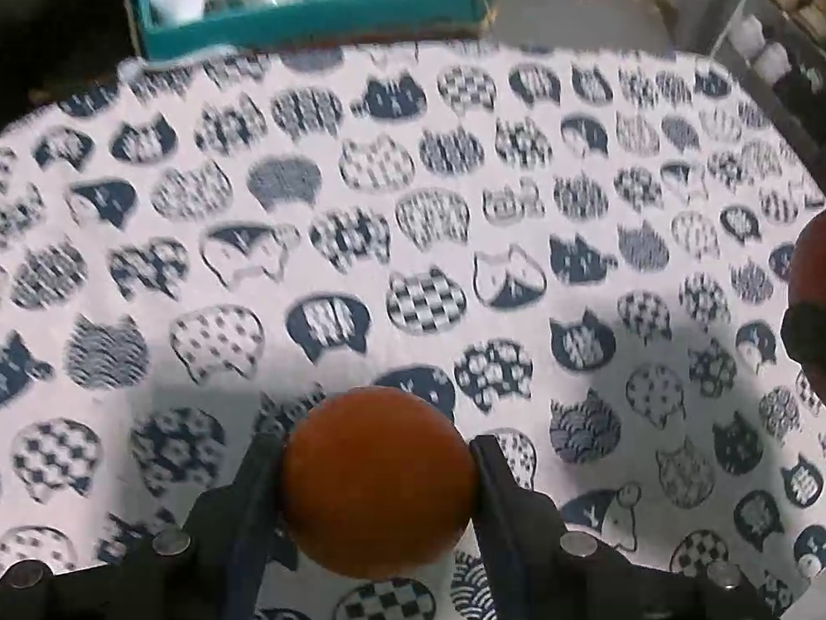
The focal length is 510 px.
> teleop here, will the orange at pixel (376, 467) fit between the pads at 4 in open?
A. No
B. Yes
B. Yes
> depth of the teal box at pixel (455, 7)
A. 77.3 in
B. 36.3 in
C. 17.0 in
C. 17.0 in
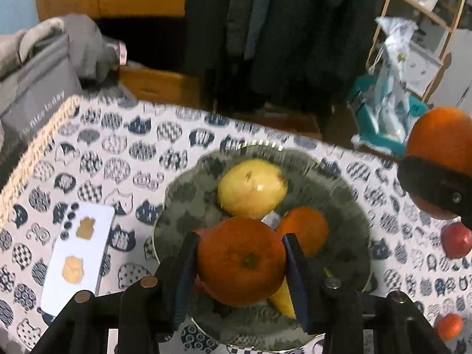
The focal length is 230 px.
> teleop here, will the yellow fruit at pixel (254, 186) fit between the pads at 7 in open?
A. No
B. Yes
B. Yes
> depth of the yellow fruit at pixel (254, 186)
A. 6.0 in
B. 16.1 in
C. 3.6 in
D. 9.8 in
D. 9.8 in
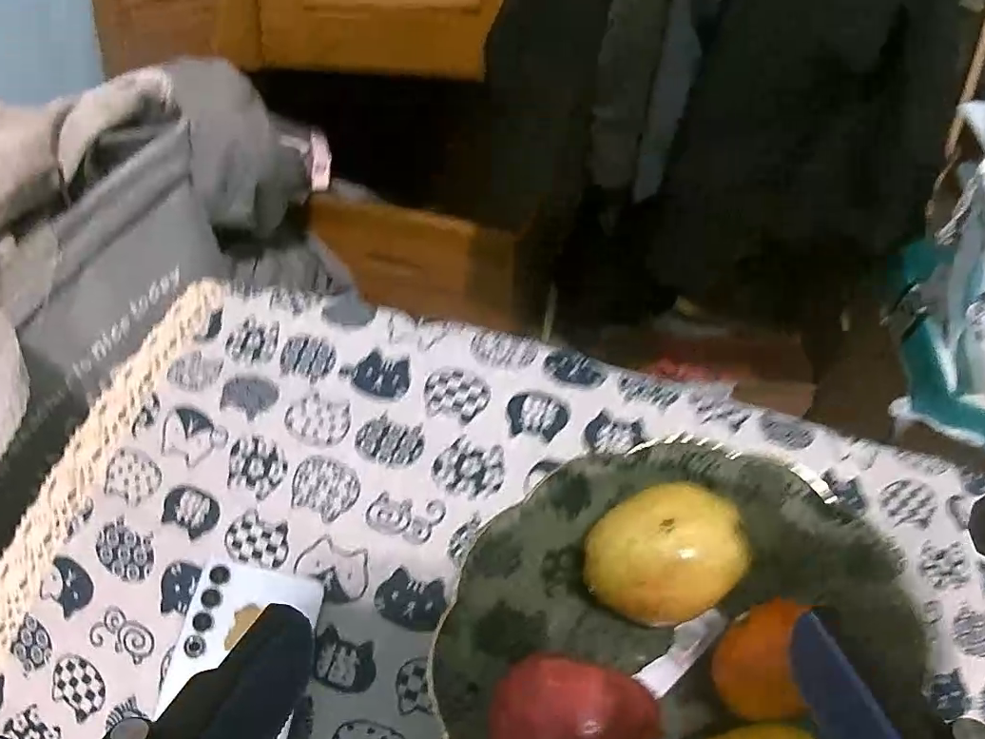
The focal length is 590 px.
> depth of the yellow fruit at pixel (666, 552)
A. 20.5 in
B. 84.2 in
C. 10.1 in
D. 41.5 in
C. 10.1 in
